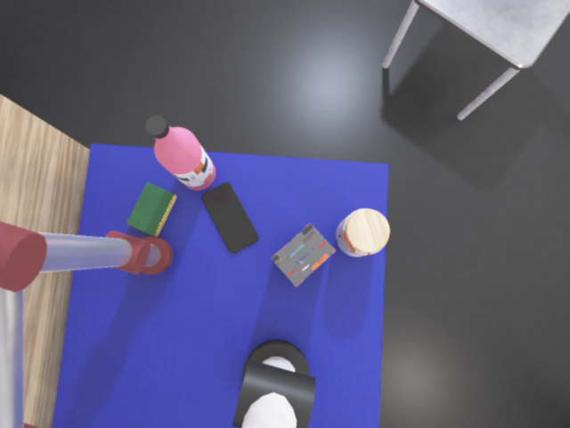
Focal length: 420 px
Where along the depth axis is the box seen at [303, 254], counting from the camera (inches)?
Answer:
approx. 28.3in
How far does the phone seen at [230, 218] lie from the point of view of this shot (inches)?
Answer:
approx. 34.9in
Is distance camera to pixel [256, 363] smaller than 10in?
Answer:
nope
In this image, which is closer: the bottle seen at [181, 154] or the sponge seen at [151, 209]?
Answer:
the bottle
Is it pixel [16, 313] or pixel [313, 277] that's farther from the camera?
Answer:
pixel [313, 277]
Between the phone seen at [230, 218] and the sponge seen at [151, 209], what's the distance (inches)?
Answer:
approx. 6.4in
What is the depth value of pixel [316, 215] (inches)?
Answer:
approx. 35.2in
